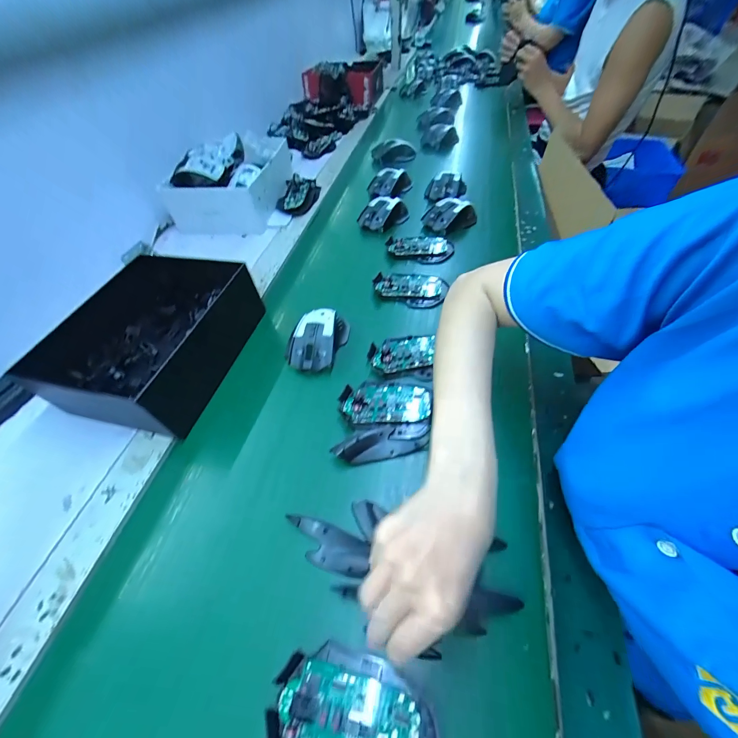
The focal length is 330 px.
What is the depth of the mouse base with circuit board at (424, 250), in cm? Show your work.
Endpoints: (387, 250), (454, 250)
Physical size ≈ 11.8 cm
Size in pixels = 454 - 387 = 67 px
Depth = focal length × physical size / size in pixels = 330 × 11.8 / 67 = 58.1 cm
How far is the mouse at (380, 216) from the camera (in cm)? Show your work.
Endpoints: (358, 217), (408, 217)
Physical size ≈ 9.5 cm
Size in pixels = 408 - 358 = 50 px
Depth = focal length × physical size / size in pixels = 330 × 9.5 / 50 = 62.7 cm
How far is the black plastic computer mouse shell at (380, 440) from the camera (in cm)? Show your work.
Endpoints: (330, 451), (430, 430)
Physical size ≈ 11.0 cm
Size in pixels = √((430 - 330)² + (451 - 430)²) = 102 px
Depth = focal length × physical size / size in pixels = 330 × 11.0 / 102 = 35.6 cm
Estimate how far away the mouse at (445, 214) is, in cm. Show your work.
Endpoints: (422, 224), (474, 207)
Physical size ≈ 10.2 cm
Size in pixels = √((474 - 422)² + (224 - 207)²) = 55 px
Depth = focal length × physical size / size in pixels = 330 × 10.2 / 55 = 61.2 cm
